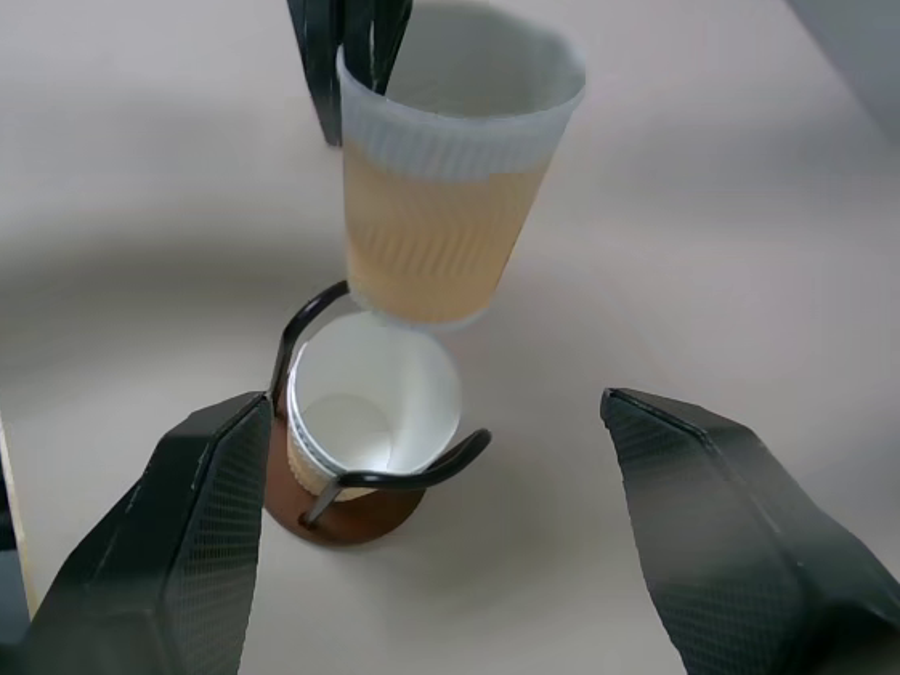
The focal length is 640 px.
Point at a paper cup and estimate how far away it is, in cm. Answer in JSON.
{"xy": [448, 153], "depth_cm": 15.8}
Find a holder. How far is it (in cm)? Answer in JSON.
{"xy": [352, 521], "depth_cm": 33.0}
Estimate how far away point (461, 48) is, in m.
0.186
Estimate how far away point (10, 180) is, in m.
0.374
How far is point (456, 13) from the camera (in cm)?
18.0
